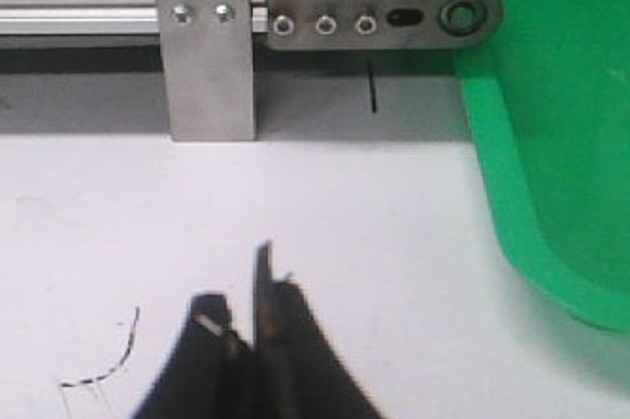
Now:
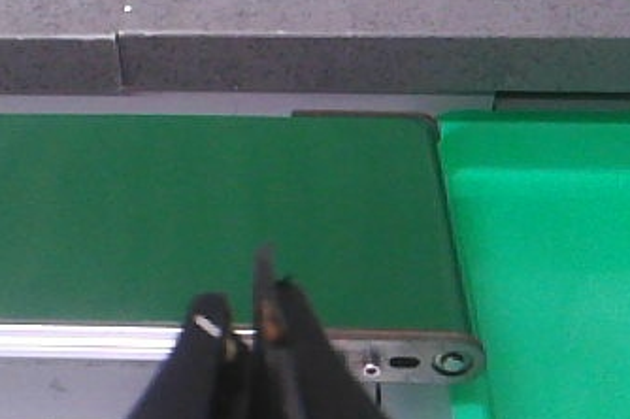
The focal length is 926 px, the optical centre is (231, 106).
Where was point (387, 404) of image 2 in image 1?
[384, 112]
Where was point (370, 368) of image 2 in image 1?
[364, 22]
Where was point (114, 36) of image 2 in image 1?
out of view
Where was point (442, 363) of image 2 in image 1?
[449, 17]
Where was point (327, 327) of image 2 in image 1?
out of view
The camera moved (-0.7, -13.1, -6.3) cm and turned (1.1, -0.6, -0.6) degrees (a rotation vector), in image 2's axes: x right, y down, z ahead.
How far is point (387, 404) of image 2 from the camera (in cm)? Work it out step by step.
Same point in image 1: (384, 112)
Lens distortion: small
Corrected for the turn = (384, 112) rotated by (-1.1, 0.6, 0.6) degrees = (394, 131)
Parallax in y = 131 − 404 = -273 px
Pixels from centre = 131 − 106 = 25 px
Depth = (focal length × move down − pixels from centre × move ahead) ÷ parallax = (926 × (-13.1) − 25 × (-6.3)) ÷ (-273) = (-12130.6 − (-157.5)) ÷ (-273) = -11973.1 ÷ (-273) = 43.9 cm
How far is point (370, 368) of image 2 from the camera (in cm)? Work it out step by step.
Same point in image 1: (364, 22)
Lens distortion: small
Corrected for the turn = (364, 22) rotated by (-1.1, 0.6, 0.6) degrees = (374, 41)
Parallax in y = 41 − 368 = -327 px
Pixels from centre = 41 − 106 = -65 px
Depth = (focal length × move down − pixels from centre × move ahead) ÷ parallax = (926 × (-13.1) − (-65) × (-6.3)) ÷ (-327) = (-12130.6 − 409.5) ÷ (-327) = -12540.1 ÷ (-327) = 38.3 cm
